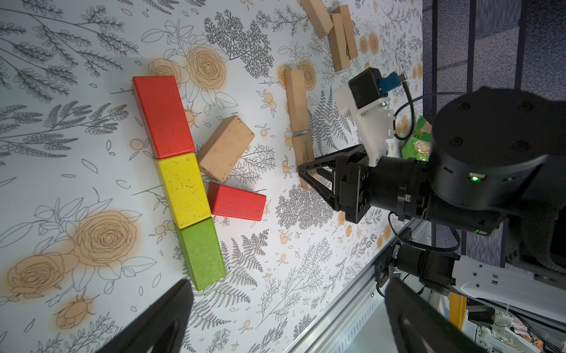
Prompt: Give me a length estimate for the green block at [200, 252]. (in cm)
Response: 6.0 centimeters

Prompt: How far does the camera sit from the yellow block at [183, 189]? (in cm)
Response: 17.3 centimeters

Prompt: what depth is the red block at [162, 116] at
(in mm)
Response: 160 millimeters

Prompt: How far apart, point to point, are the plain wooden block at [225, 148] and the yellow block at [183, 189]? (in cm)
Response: 5.2 centimeters

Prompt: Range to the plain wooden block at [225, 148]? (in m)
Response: 0.194 meters

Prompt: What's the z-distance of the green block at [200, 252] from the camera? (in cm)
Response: 18.6 centimeters

